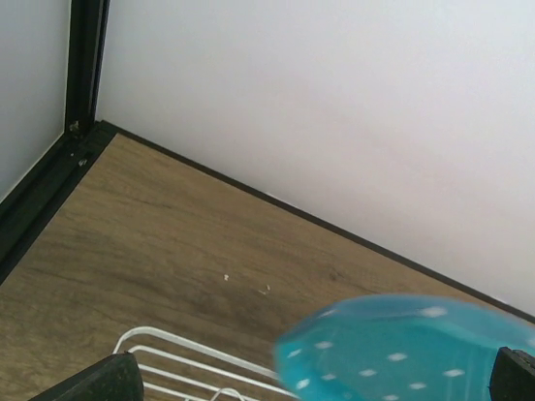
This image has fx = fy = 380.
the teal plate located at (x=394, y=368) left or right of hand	Right
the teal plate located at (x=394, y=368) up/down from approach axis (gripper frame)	11.3 cm down
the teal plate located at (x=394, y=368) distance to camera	25.0 cm
